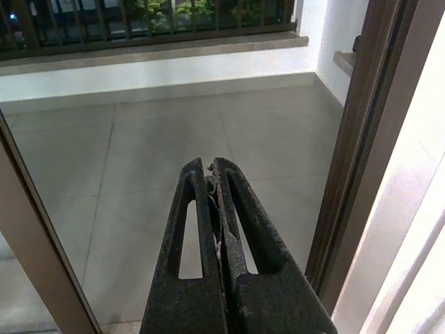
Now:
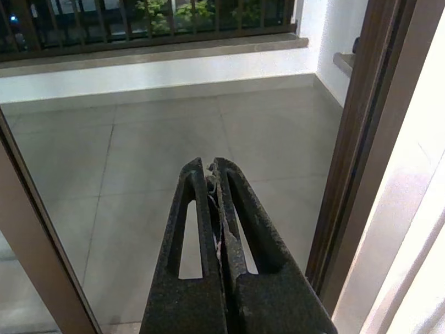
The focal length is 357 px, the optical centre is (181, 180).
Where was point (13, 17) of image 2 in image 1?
[12, 16]
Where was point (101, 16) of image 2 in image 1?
[101, 14]
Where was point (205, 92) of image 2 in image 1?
[205, 91]
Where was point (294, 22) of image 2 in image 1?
[294, 20]
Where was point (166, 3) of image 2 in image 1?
[166, 1]
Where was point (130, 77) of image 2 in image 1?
[130, 76]
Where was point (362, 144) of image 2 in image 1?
[362, 143]
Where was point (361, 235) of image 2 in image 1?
[362, 234]
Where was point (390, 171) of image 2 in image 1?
[391, 170]
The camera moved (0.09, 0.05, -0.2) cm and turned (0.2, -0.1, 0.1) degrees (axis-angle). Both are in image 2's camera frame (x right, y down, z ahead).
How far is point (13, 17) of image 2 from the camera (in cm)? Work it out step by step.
Match in image 1: (12, 16)
Lens distortion: small
With the camera's turn undone = (12, 16) rotated by (-0.2, 0.1, -0.1) degrees = (13, 18)
Disparity in y = 18 − 17 = 1 px, too small to triangulate
Estimated depth ≈ 212.7 cm
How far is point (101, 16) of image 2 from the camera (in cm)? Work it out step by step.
Match in image 1: (101, 14)
Lens distortion: small
With the camera's turn undone = (101, 14) rotated by (-0.2, 0.1, -0.1) degrees = (101, 16)
Disparity in x = 101 − 101 = 0 px, too small to triangulate
Estimated depth ≈ 215.8 cm
